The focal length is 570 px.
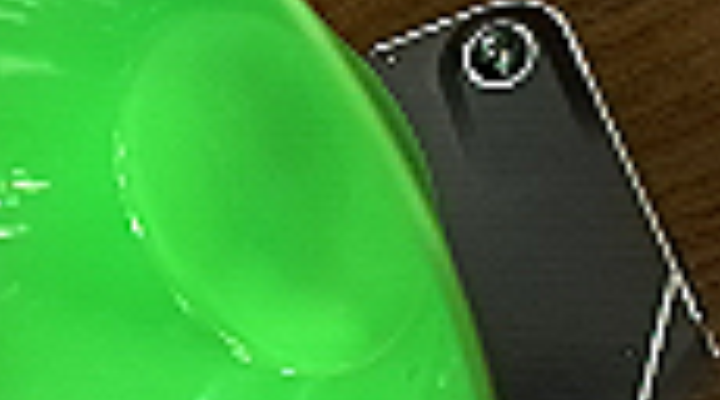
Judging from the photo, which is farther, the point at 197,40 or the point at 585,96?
the point at 585,96

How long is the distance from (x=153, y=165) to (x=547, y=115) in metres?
0.332

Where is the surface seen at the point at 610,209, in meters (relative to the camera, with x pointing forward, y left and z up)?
(0.402, -0.175, -0.007)

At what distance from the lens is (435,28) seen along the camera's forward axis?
1.615 feet

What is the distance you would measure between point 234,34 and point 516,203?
31.4 centimetres

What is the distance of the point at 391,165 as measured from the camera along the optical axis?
0.316 feet

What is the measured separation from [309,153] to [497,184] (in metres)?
0.300

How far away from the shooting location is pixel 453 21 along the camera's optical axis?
1.595ft

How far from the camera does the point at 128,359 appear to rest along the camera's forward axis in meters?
0.181

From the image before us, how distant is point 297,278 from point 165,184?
5.3 centimetres

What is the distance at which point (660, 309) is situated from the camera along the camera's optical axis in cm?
37.2

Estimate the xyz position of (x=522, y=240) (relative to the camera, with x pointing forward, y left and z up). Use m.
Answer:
(0.417, -0.119, -0.030)

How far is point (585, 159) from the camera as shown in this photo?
0.418 metres

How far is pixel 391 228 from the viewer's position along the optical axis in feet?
0.504

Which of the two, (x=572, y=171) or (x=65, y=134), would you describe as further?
(x=572, y=171)

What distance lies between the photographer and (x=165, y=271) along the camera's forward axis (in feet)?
0.620

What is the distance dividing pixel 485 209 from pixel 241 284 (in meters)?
0.285

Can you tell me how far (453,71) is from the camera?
1.540 ft

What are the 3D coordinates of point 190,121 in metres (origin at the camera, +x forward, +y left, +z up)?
(0.172, 0.052, 0.024)

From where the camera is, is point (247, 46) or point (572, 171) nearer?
point (247, 46)
